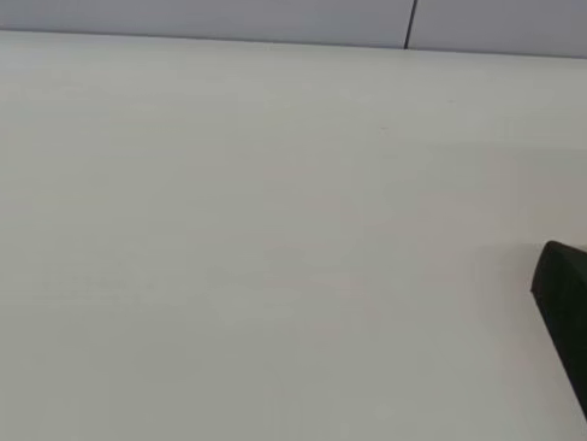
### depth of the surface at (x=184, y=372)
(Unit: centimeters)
38.9

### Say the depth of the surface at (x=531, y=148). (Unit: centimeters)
62.4

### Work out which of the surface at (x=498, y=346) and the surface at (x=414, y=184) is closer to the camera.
surface at (x=498, y=346)

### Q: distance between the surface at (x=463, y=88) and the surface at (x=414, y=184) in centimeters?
17.5

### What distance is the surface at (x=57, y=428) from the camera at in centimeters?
34.8

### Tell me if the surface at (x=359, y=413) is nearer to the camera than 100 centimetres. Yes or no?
yes

